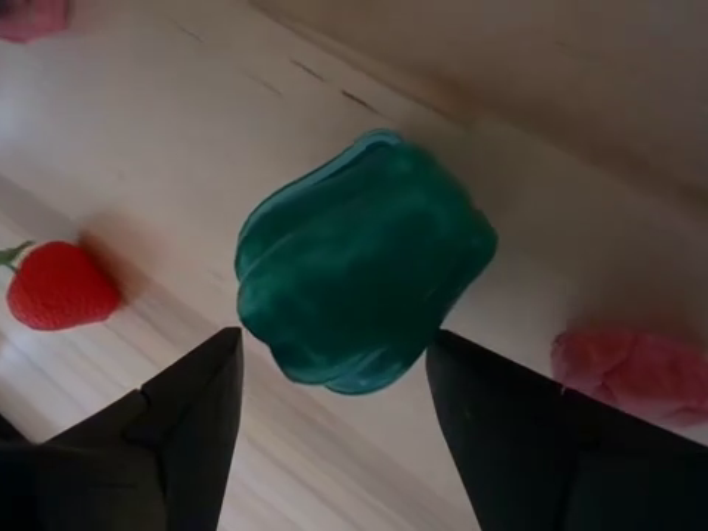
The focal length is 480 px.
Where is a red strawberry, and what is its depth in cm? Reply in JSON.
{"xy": [64, 295], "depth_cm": 19.1}
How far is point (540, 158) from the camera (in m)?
0.092
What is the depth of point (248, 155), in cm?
13.1
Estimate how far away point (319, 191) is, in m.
0.099
